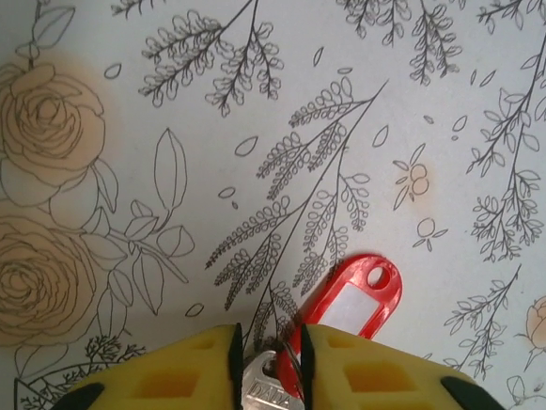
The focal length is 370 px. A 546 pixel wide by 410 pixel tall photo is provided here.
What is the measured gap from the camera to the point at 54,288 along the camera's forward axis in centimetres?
9.5

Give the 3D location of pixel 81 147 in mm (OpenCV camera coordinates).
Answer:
(-48, -14, 90)

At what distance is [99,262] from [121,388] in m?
0.04

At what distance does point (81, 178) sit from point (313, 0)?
7.3cm

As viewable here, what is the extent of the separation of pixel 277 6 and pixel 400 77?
3.7 centimetres

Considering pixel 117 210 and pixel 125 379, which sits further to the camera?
pixel 117 210

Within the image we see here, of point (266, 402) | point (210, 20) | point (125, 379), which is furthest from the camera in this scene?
point (266, 402)

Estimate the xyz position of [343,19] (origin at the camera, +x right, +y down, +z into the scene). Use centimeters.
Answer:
(1.8, -4.7, 9.3)

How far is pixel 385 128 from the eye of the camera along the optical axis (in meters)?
0.10

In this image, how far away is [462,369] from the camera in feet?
0.40

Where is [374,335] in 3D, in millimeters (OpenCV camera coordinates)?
(31, 39, 110)

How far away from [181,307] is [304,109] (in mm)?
64

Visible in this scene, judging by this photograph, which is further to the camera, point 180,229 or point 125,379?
point 180,229

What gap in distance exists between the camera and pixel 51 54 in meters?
0.09

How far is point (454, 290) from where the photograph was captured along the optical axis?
0.11 m

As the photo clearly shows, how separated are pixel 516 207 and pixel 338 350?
0.249 ft

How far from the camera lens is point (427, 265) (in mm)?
111

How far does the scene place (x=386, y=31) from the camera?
0.10m

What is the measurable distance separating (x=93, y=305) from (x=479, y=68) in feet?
0.41

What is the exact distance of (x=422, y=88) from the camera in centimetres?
10.0

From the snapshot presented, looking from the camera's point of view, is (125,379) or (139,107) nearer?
(125,379)

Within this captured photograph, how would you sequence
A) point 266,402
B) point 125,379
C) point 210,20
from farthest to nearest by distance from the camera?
point 266,402, point 210,20, point 125,379

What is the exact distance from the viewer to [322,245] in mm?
105
